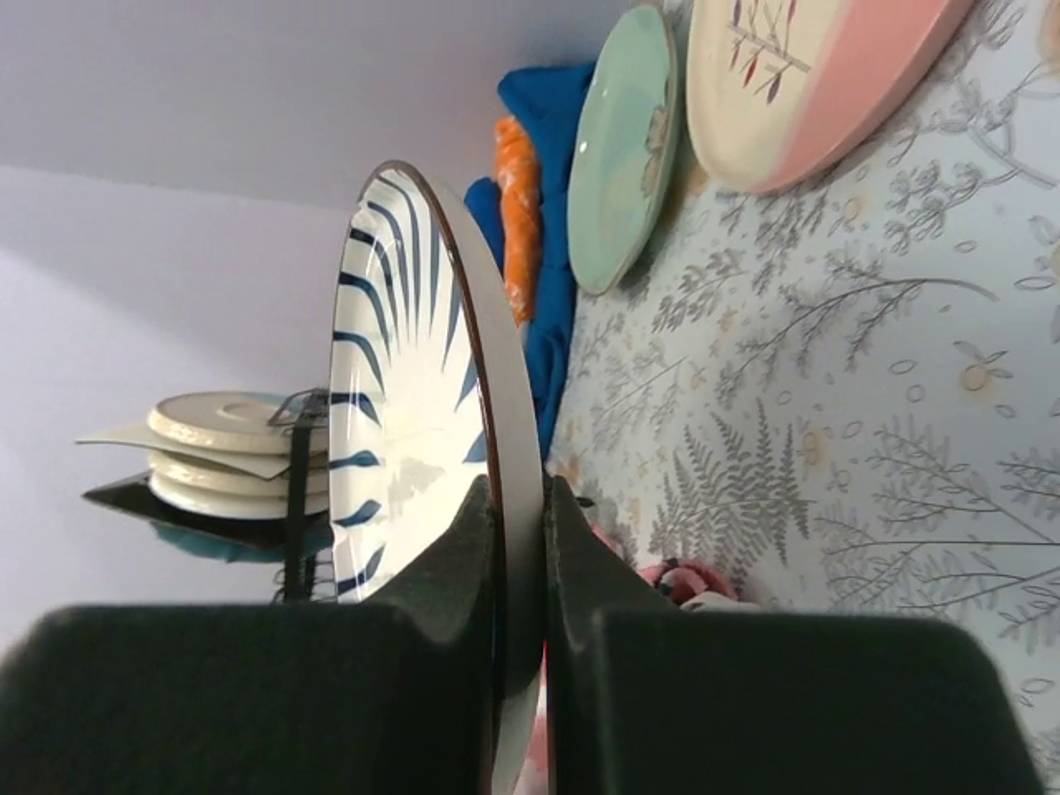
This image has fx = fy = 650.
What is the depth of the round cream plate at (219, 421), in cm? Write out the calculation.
True size ≈ 14.0 cm
Edge pixels: (148, 417), (288, 425)
Size in the image = √((288 - 148)² + (425 - 417)²) = 140 px
Depth = focal length · true size / size in the image = 650 · 14.0 / 140 = 65.0 cm
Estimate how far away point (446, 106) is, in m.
0.703
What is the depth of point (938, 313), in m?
0.209
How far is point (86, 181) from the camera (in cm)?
92.3
